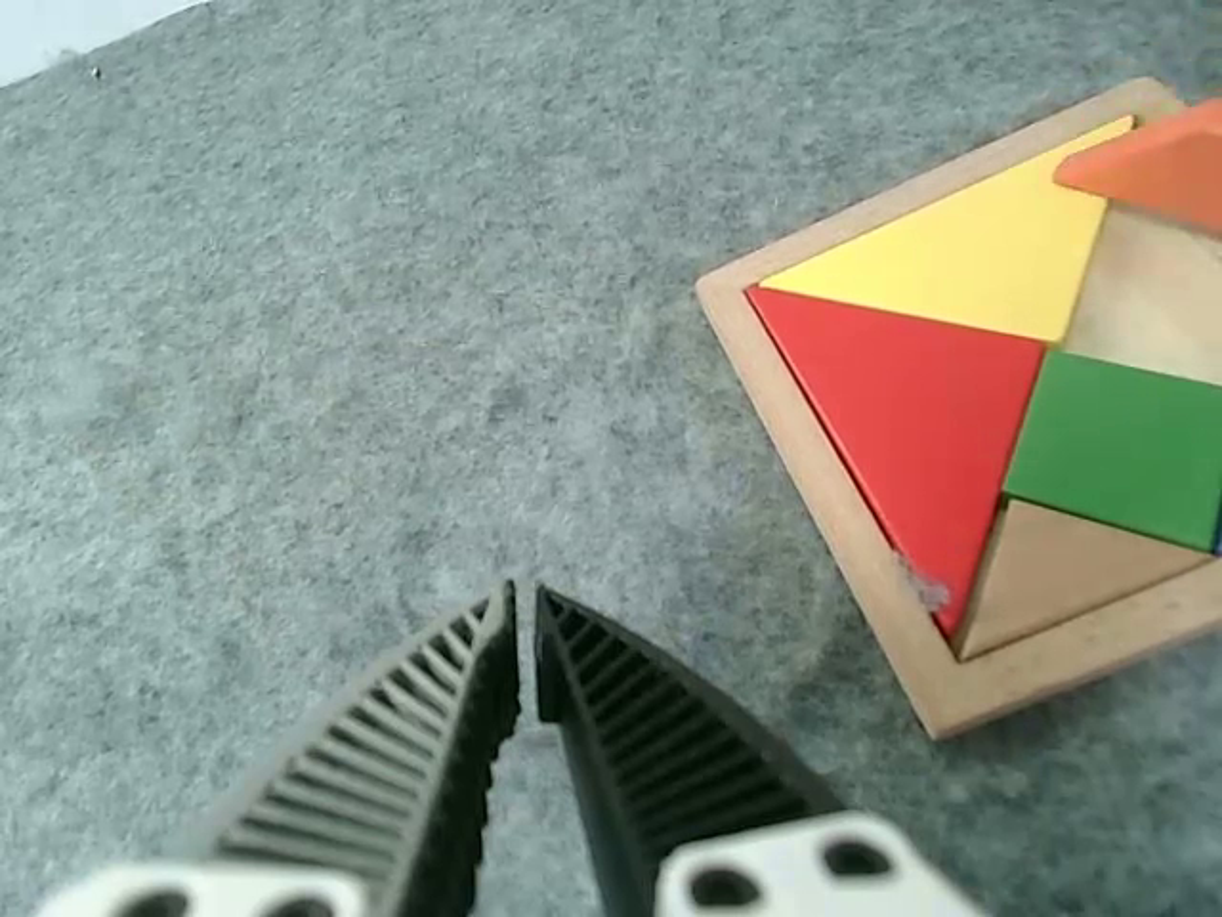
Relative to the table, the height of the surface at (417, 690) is 82 mm.
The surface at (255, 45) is 0 mm above the table.
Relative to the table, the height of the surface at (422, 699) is 84 mm.
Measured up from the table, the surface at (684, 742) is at 79 mm.
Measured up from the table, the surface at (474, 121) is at 0 mm.
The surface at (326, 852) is 99 mm above the table.
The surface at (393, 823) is 96 mm above the table.
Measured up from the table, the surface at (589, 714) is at 78 mm.
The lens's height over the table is 176 mm.
